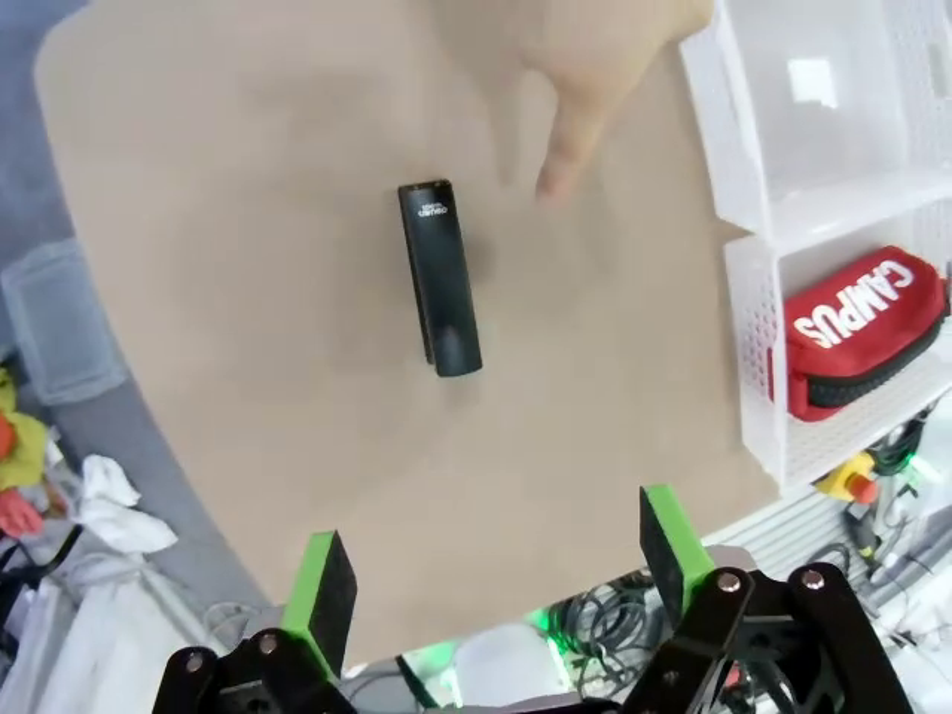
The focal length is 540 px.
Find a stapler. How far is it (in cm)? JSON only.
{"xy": [439, 277], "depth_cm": 30.1}
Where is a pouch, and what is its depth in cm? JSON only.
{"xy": [869, 327], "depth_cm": 36.5}
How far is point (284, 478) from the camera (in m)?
0.376
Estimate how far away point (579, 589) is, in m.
0.481
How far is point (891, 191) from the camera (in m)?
0.341
